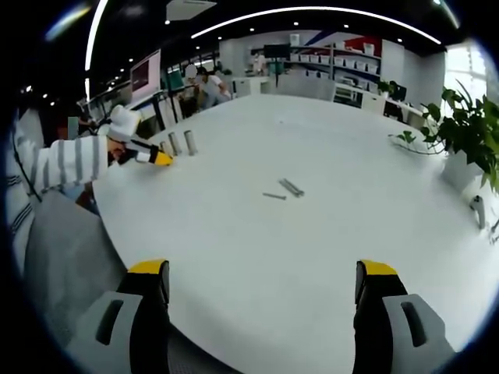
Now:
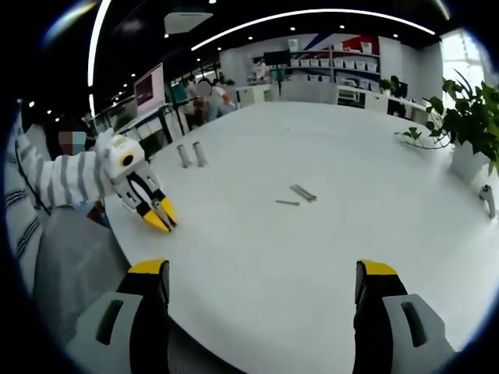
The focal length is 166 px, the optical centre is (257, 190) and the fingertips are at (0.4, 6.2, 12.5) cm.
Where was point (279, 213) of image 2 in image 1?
[268, 207]
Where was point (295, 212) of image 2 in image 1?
[284, 207]
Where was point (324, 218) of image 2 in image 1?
[312, 215]
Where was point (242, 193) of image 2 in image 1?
[231, 184]
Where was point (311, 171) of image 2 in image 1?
[301, 167]
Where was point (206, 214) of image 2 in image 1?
[194, 204]
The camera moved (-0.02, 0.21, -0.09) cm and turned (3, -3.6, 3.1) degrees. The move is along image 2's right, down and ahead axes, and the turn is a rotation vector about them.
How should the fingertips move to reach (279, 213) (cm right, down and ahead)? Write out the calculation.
Match in image 1: (268, 207)
Lens distortion: small
Corrected for the turn = (268, 207) rotated by (-3, 3.6, -3.1) degrees = (280, 215)
Disparity in y = 215 − 213 = 2 px, too small to triangulate
Estimated depth ≈ 25.2 cm
Right of the camera = (x − centre x) × depth ÷ focal length = (279 − 257) × 25.2 ÷ 166 = 3.3 cm
Down from the camera = (y − centre y) × depth ÷ focal length = (213 − 190) × 25.2 ÷ 166 = 3.5 cm
Offset = (right, down, depth) − fingertips = (3.3, 3.5, 25.2) − (0.4, 6.2, 12.5) = (2.9, -2.7, 12.7) cm
Between the fingers? no
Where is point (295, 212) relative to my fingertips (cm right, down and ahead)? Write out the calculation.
Match in image 1: (284, 207)
Lens distortion: small
Corrected for the turn = (284, 207) rotated by (-3, 3.6, -3.1) degrees = (296, 214)
Disparity in y = 214 − 212 = 2 px, too small to triangulate
Estimated depth ≈ 25.0 cm
Right of the camera ≈ 5.9 cm
Down from the camera ≈ 3.4 cm
Offset = (right, down, depth) − fingertips = (5.9, 3.4, 25.0) − (0.4, 6.2, 12.5) = (5.5, -2.8, 12.5) cm
Between the fingers? no
